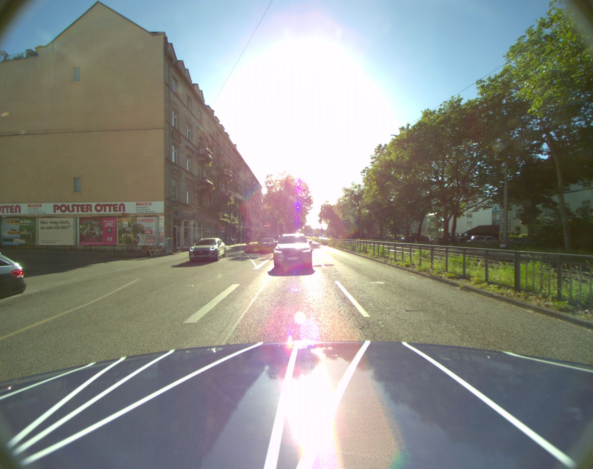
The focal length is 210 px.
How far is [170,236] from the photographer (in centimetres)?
1890

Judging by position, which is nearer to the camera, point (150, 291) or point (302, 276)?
point (150, 291)

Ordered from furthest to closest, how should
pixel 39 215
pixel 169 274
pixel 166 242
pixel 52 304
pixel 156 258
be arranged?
pixel 39 215, pixel 166 242, pixel 156 258, pixel 169 274, pixel 52 304

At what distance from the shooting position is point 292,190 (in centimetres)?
5457

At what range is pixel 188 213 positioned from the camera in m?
21.8

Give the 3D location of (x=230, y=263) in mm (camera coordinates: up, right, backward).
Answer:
(-1696, -4229, -13215)

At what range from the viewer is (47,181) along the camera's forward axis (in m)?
19.3

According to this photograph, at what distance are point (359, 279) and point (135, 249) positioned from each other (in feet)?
65.5

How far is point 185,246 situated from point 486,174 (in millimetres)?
40969

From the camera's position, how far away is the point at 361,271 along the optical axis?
9.09 meters

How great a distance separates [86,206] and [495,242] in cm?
4410

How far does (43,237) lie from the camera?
19.2 m

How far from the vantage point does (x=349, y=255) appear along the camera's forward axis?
15.9 m

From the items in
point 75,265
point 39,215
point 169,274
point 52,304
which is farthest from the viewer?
point 39,215

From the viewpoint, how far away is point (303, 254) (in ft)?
32.6

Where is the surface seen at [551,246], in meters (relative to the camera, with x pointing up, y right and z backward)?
(-0.81, 22.57, -18.53)

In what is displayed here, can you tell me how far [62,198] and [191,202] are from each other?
10.6 meters

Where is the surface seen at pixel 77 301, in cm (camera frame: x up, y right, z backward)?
(-185, -630, -597)

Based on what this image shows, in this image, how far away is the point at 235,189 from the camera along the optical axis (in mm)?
39209

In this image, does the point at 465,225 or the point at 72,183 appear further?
the point at 465,225

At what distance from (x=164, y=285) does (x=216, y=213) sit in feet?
76.9

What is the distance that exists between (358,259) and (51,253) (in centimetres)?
2457

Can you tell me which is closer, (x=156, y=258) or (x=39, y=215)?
(x=156, y=258)
